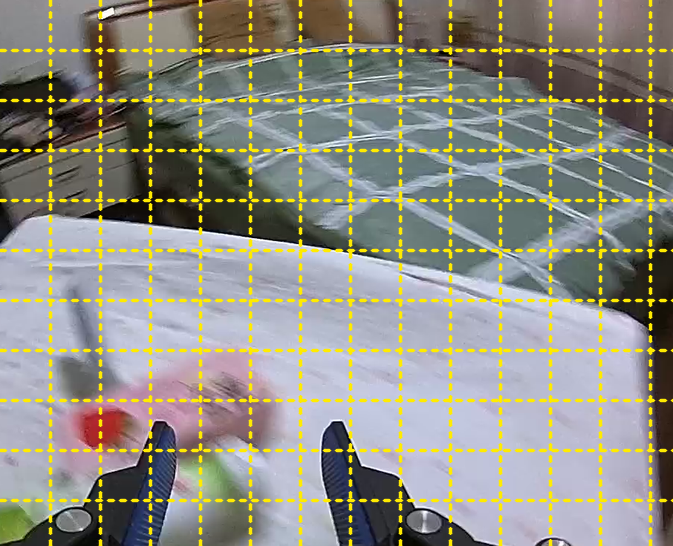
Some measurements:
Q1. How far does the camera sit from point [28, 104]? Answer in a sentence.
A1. It's roughly 1.46 metres from the lens.

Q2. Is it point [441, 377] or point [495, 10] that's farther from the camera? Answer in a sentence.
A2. I think point [495, 10].

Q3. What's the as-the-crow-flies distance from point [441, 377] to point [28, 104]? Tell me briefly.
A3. About 1.91 metres.

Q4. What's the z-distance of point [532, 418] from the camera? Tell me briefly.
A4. Maybe 0.27 metres.

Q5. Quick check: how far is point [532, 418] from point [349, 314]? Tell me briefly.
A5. Just about 0.15 metres.

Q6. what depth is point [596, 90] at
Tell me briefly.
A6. Around 2.33 metres.

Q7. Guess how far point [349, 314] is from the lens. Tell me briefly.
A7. Close to 0.34 metres.

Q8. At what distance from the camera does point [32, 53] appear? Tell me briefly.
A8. Roughly 1.61 metres from the viewpoint.

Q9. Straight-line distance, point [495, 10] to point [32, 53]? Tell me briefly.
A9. About 2.82 metres apart.

